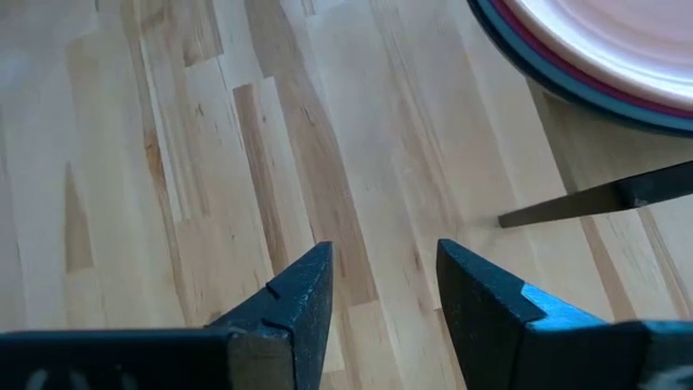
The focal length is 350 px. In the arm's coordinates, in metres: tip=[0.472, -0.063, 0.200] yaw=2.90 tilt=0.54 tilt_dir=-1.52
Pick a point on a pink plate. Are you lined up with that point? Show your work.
Pink plate: pixel (624, 38)
Where the gripper would land: (405, 253)
Offset right in the picture: about 0.088 m
Offset up in the picture: about 0.079 m
Picture right, in the arm's axes = (cos(yaw), sin(yaw)) = (cos(2.90), sin(2.90)) = (-0.971, 0.239)
Picture up, in the arm's axes = (-sin(yaw), cos(yaw)) = (-0.239, -0.971)
Move = offset right * picture right + offset up * picture up = 0.088 * (-0.971, 0.239) + 0.079 * (-0.239, -0.971) = (-0.104, -0.056) m
Goal = tip + move = (0.472, -0.063) + (-0.104, -0.056) = (0.368, -0.119) m
Distance to move = sqrt((-0.104)^2 + (-0.056)^2) = 0.118 m
Lined up (within 0.02 m)? 0.118 >= 0.02, so no
